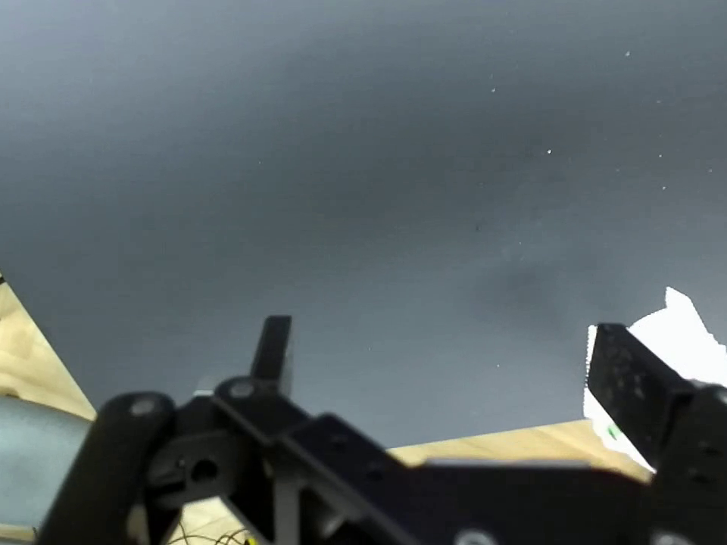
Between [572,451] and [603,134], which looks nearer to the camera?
[603,134]

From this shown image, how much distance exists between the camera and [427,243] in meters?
0.624

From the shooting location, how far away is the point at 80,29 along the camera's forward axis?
0.503m

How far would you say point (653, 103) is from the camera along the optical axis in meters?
0.549

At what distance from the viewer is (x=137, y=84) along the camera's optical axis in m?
0.527

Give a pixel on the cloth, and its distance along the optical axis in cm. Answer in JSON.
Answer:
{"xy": [684, 341], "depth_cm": 38.3}

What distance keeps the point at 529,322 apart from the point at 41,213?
1.897ft

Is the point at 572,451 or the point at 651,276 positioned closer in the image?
the point at 651,276

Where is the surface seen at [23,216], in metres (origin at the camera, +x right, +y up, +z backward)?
(-0.376, 0.063, -0.600)

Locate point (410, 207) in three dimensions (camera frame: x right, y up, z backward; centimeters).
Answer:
(5.0, 7.0, -60.0)

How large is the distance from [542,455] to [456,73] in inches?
68.07

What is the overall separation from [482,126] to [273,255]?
0.262 metres

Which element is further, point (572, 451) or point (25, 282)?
point (572, 451)

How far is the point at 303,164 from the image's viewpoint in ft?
1.875

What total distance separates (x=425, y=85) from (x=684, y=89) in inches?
9.68

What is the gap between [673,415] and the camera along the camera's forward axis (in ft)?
0.414

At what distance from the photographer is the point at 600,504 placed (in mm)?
89

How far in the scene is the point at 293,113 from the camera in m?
0.544
